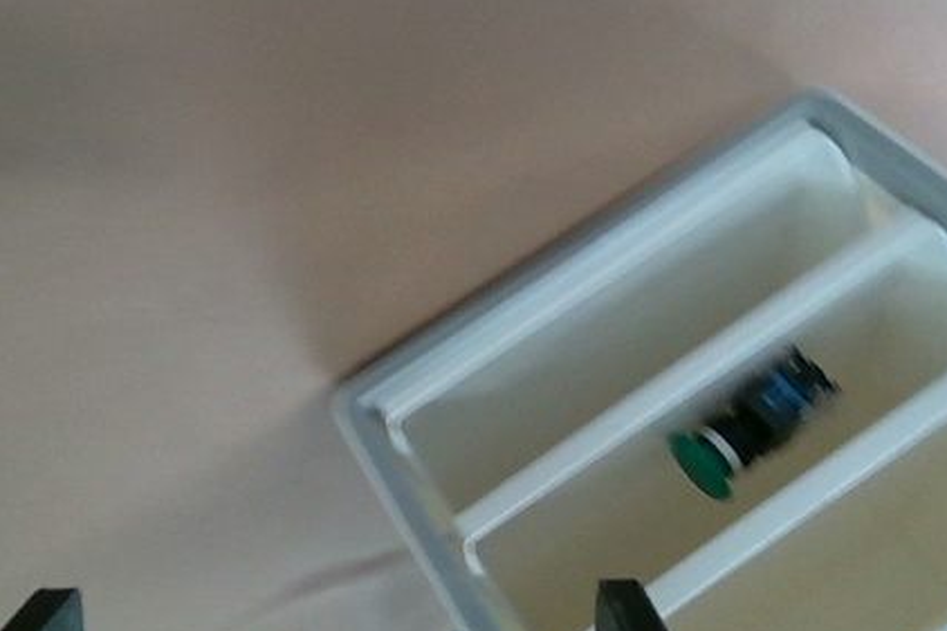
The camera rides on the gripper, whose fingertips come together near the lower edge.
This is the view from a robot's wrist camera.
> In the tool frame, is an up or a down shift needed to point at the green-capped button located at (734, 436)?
Down
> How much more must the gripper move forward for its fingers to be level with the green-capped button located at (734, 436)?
About 238mm
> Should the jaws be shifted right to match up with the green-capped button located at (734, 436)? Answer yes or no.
Yes
